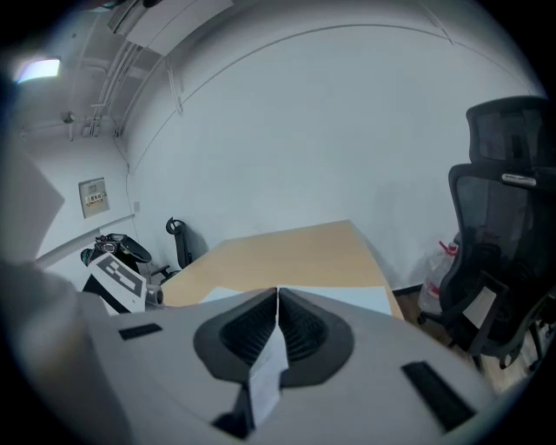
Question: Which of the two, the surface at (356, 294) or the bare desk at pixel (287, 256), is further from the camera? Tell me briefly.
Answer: The bare desk at pixel (287, 256) is farther.

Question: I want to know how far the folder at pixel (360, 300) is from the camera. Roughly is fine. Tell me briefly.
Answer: Maybe 21 cm.

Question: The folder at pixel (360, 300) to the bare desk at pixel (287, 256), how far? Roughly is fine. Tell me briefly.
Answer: About 40 cm apart.

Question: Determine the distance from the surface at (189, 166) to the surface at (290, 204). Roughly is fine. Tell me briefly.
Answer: Estimated: 96 cm.

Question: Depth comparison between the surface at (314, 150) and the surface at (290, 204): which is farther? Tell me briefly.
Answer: Probably the surface at (290, 204).

